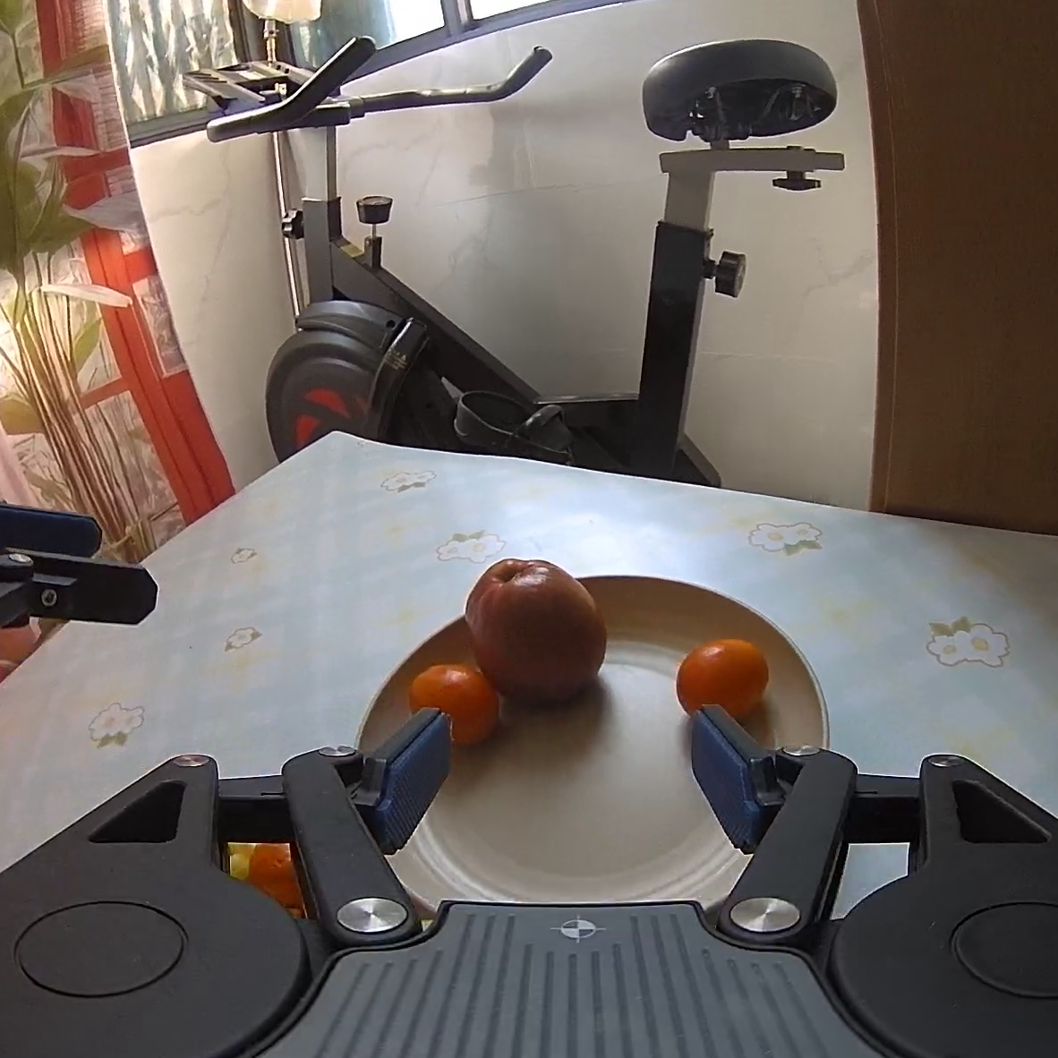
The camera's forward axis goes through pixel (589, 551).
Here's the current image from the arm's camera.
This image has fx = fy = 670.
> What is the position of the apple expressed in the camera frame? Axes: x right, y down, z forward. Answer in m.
(-0.014, 0.028, 0.283)
